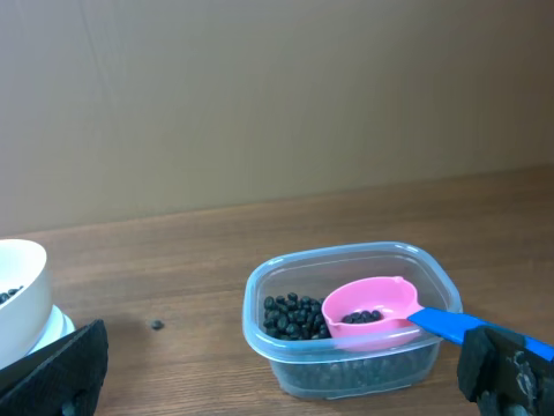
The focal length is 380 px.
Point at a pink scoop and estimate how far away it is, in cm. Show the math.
Pixel: (383, 294)
Edges: (322, 313), (417, 297)
Size in the image = sqrt((417 - 322)**2 + (313 - 297)**2) = 96 px
Real size ~ 7.7 cm
Depth = focal length * real size / size in the image = 380 * 7.7 / 96 = 30.5 cm
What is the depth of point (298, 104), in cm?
57.4
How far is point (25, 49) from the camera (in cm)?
52.0
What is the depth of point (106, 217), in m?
0.64
